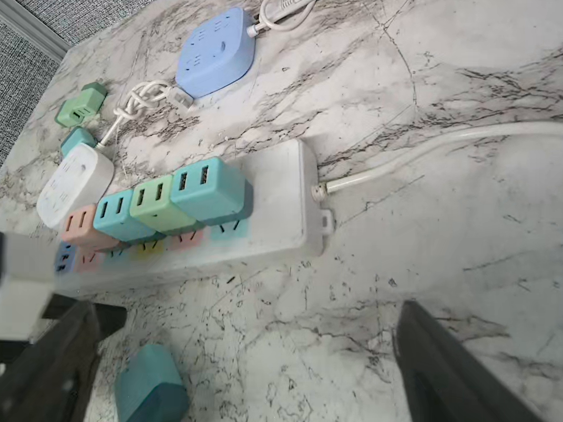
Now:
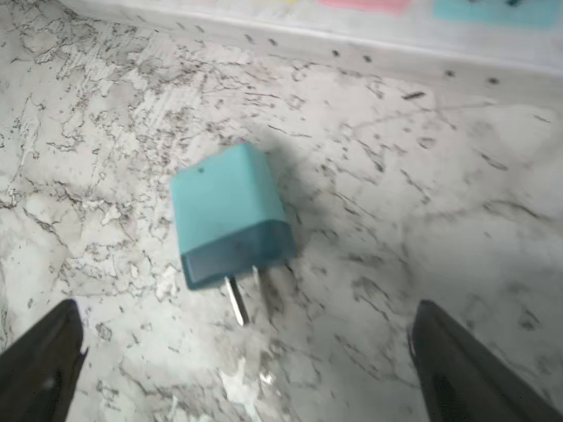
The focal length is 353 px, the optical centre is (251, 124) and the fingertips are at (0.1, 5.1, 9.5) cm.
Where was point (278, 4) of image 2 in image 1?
[155, 258]
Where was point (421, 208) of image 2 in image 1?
[242, 343]
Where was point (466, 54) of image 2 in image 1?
[225, 257]
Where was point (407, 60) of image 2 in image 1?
[211, 266]
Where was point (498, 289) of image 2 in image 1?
[278, 373]
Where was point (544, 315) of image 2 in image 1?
[296, 377]
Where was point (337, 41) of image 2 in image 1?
[181, 268]
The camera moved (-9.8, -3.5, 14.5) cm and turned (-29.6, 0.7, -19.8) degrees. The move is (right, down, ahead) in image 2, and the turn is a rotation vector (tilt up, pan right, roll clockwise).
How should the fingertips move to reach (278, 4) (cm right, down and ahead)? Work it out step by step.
In image 1: (155, 258)
Lens distortion: small
Corrected for the turn = (155, 258) rotated by (29.6, -0.7, 19.8) degrees = (146, 33)
Parallax in x = 146 − 278 = -132 px
Pixels from centre = 146 − 251 = -105 px
Depth = (focal length × move right − pixels from centre × move ahead) ÷ parallax = (353 × (-9.8) − (-105) × 14.5) ÷ (-132) = (-3459.4 − (-1522.5)) ÷ (-132) = -1936.9 ÷ (-132) = 14.7 cm
Right of the camera ≈ 1.1 cm
Down from the camera ≈ -4.6 cm
Offset = (right, down, depth) − fingertips = (1.1, -4.6, 14.7) − (0.1, 5.1, 9.5) = (1.0, -9.7, 5.2) cm
Between the fingers? no
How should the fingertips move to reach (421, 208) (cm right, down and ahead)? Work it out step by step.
In image 1: (242, 343)
Lens distortion: small
Corrected for the turn = (242, 343) rotated by (29.6, -0.7, 19.8) degrees = (205, 127)
Parallax in x = 205 − 421 = -216 px
Pixels from centre = 205 − 251 = -46 px
Depth = (focal length × move right − pixels from centre × move ahead) ÷ parallax = (353 × (-9.8) − (-46) × 14.5) ÷ (-216) = (-3459.4 − (-667)) ÷ (-216) = -2792.4 ÷ (-216) = 12.9 cm
Right of the camera ≈ 6.2 cm
Down from the camera ≈ 2.9 cm
Offset = (right, down, depth) − fingertips = (6.2, 2.9, 12.9) − (0.1, 5.1, 9.5) = (6.1, -2.2, 3.4) cm
Between the fingers? no
